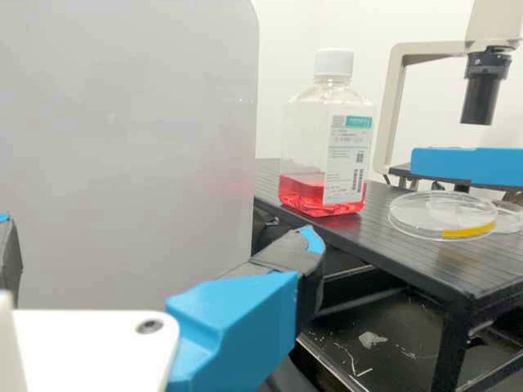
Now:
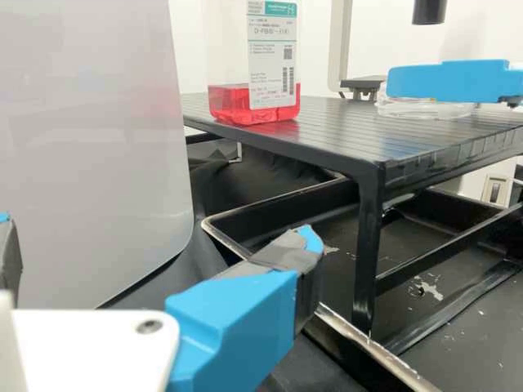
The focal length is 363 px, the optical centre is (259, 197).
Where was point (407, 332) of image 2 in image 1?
out of view
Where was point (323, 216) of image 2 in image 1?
[367, 298]
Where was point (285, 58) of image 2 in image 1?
[357, 161]
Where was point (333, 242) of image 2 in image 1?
[381, 332]
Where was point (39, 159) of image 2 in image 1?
[143, 241]
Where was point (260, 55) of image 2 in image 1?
[337, 158]
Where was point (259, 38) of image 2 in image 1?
[338, 145]
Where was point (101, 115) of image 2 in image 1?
[195, 202]
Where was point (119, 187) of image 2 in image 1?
[196, 264]
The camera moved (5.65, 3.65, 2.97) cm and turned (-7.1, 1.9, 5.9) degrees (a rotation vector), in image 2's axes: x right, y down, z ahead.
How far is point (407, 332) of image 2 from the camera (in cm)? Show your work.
In image 1: out of view, so can't triangulate
Depth ≈ 29.7 cm
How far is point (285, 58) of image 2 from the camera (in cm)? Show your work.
In image 1: (357, 161)
Lens distortion: small
Without the rotation = (357, 161) rotated by (7.1, -1.9, -5.9) degrees = (340, 106)
Shift in x = 340 - 285 = 55 px
Pixels from centre = 340 - 259 = 81 px
Depth = (focal length * move right - pixels from centre * move ahead) / shift = (363 * 5.65 - 81 * 2.97) / 55 = (2050.95 - 240.57) / 55 = 1810.38 / 55 = 32.9 cm
